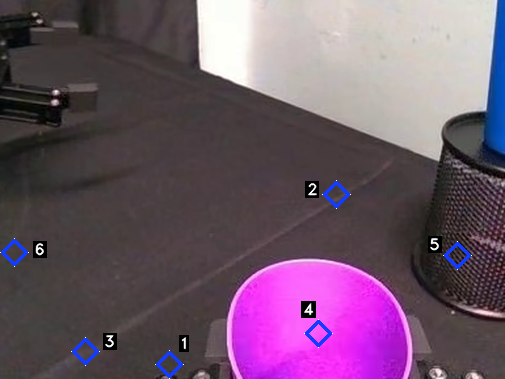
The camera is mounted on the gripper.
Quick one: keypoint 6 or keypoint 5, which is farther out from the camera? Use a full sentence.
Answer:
Of the pair keypoint 5 and keypoint 6, the one farther out is keypoint 6.
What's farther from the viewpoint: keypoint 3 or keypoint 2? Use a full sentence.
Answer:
Between keypoint 2 and keypoint 3, the one that lies farther from the camera is keypoint 2.
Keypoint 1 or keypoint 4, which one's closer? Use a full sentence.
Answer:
Of keypoint 4 and keypoint 1, nearest the camera position is keypoint 4.
